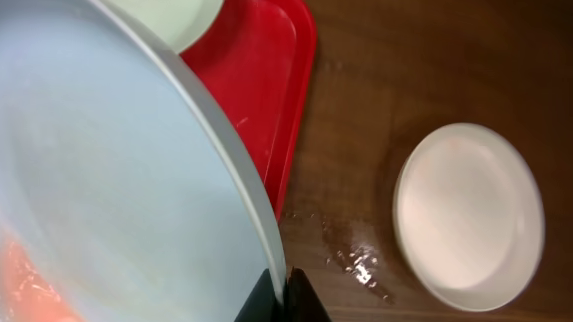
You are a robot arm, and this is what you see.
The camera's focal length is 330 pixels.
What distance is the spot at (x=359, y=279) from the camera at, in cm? ~29.4 cm
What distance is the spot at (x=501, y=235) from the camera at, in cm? ~34.6 cm
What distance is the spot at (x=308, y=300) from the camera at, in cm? ~7.1 cm
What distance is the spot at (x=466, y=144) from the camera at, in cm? ~34.8 cm
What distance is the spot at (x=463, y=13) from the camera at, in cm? ~39.4 cm
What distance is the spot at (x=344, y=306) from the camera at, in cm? ~28.5 cm
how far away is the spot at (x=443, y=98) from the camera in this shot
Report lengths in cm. ~36.1 cm
